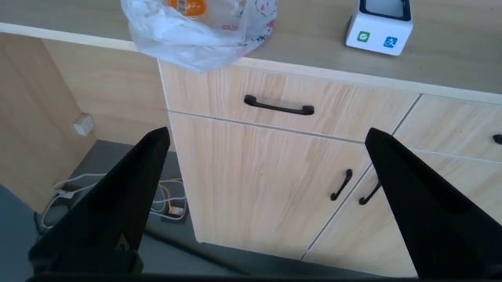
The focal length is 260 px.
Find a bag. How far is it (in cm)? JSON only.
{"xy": [201, 43], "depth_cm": 36.4}
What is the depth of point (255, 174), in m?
0.647
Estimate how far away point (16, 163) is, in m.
1.030
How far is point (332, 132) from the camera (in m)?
0.496
